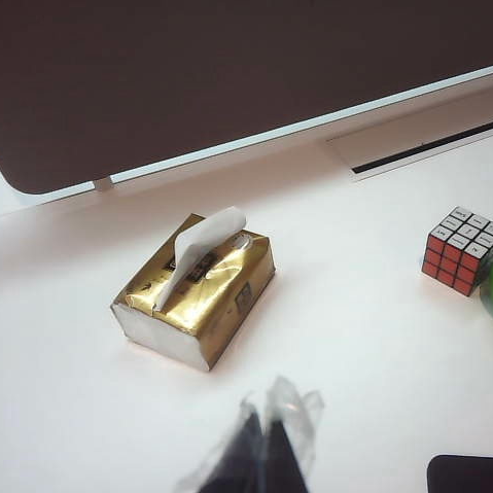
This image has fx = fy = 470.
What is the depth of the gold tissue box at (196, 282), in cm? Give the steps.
Real size ≈ 12.1 cm
Opposite edges: (153, 349), (222, 243)
Size in the image = √((222 − 153)² + (349 − 243)²) = 126 px
Depth = focal length × real size ÷ size in the image = 470 × 12.1 ÷ 126 = 45.1 cm
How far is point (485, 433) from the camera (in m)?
0.39
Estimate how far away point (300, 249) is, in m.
0.55
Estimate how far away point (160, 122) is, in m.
0.60
